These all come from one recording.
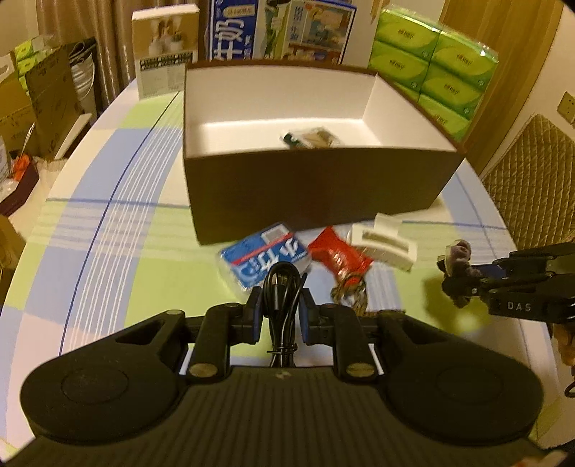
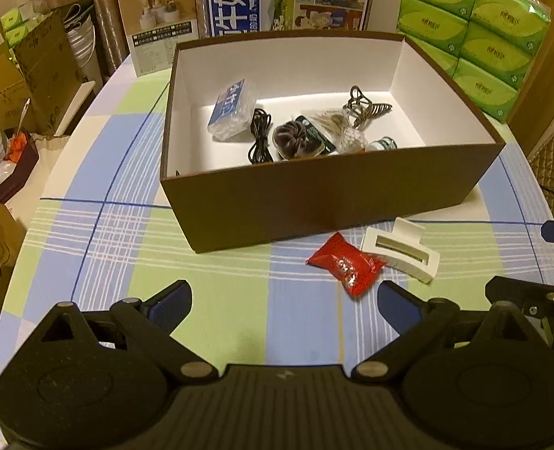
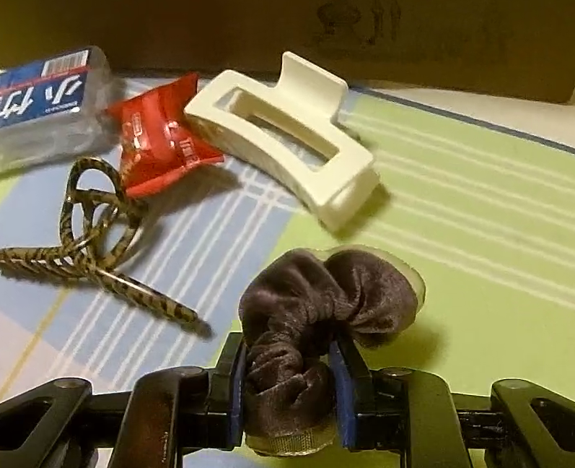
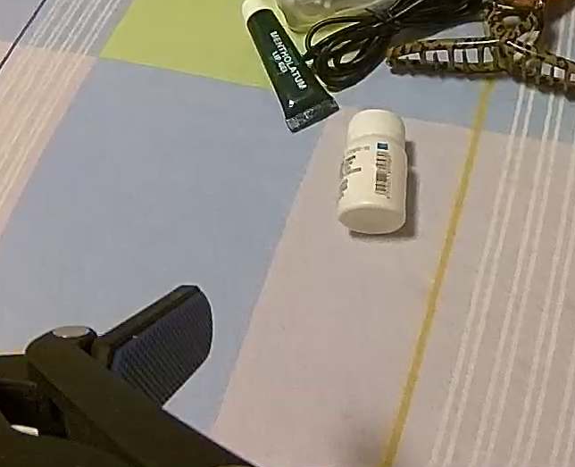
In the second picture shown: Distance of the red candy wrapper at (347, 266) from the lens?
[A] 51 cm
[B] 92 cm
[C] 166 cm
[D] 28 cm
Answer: D
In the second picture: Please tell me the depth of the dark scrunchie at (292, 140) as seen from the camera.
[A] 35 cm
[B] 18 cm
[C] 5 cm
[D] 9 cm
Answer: A
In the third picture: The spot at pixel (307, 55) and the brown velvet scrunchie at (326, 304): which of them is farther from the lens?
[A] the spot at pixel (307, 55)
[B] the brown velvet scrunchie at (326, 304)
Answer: A
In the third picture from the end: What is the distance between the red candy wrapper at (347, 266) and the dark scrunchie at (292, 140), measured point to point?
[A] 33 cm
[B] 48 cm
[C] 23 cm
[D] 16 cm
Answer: D
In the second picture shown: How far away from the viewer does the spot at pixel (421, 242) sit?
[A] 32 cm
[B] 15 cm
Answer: A
